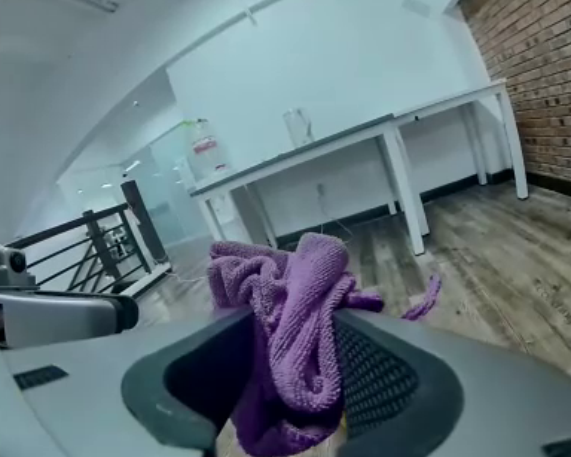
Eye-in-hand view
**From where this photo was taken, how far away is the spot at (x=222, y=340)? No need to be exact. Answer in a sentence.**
Looking through the camera, the spot at (x=222, y=340) is about 8 centimeters away.

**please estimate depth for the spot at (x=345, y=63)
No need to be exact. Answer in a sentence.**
The estimated depth of the spot at (x=345, y=63) from the camera is 141 centimeters.

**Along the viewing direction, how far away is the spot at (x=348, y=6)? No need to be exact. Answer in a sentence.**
The image puts the spot at (x=348, y=6) at a depth of 122 centimeters.

